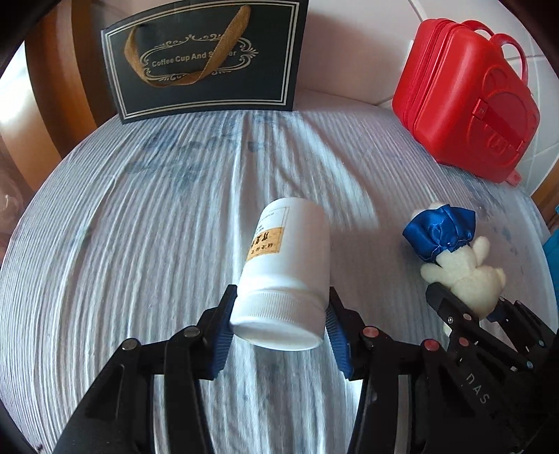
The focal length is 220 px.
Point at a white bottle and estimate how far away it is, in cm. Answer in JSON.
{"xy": [280, 306], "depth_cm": 8.2}
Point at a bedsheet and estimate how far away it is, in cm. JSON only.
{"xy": [135, 237], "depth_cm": 14.9}
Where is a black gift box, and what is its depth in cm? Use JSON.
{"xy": [253, 76], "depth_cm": 22.2}
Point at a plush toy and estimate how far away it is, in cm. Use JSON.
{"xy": [439, 232], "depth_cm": 13.1}
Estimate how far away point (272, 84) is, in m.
0.237
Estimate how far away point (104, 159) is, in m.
0.200
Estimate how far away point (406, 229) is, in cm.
15.7
